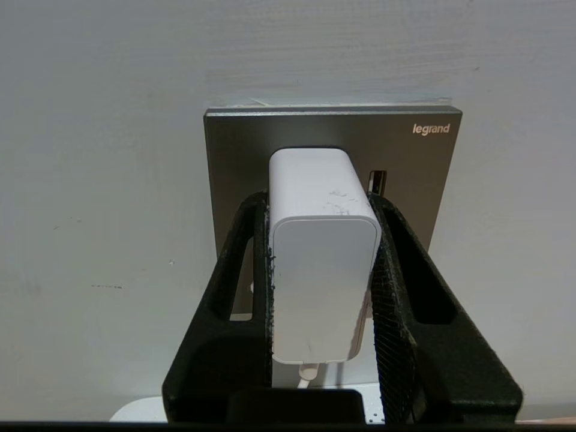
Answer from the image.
Q: Tell me the distance between the adapter near 319,240 and the wall socket near 421,156.
A) 10 centimetres B) 6 centimetres C) 4 centimetres
A: B) 6 centimetres
Q: Tell me which of the wall socket near 421,156 and the adapter near 319,240 sits nearer to the lens.
A) the wall socket B) the adapter
A: B) the adapter
Q: How far is the surface at 538,104 from where the picture was taken?
A) 59 centimetres B) 14 centimetres C) 119 centimetres D) 29 centimetres
A: B) 14 centimetres
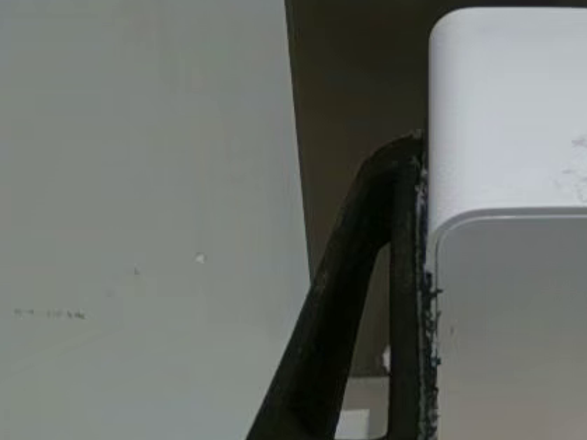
Q: Tell me the distance between the surface at 76,216 and the adapter near 551,252.
A) 10 centimetres B) 3 centimetres C) 5 centimetres
A: A) 10 centimetres
Q: Tell me which of the surface at 425,25 and the adapter near 551,252 sits nearer to the lens.
A) the adapter near 551,252 B) the surface at 425,25
A: A) the adapter near 551,252
Q: How far is the surface at 53,303 from where the picture was taken?
A) 19 centimetres B) 9 centimetres
A: A) 19 centimetres
